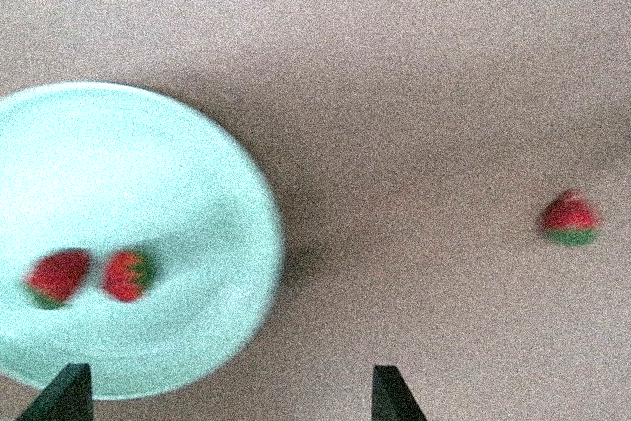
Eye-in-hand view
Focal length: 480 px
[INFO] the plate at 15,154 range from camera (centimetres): 26.4
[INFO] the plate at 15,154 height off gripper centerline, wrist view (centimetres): 7.6 up
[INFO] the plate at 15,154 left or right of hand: left
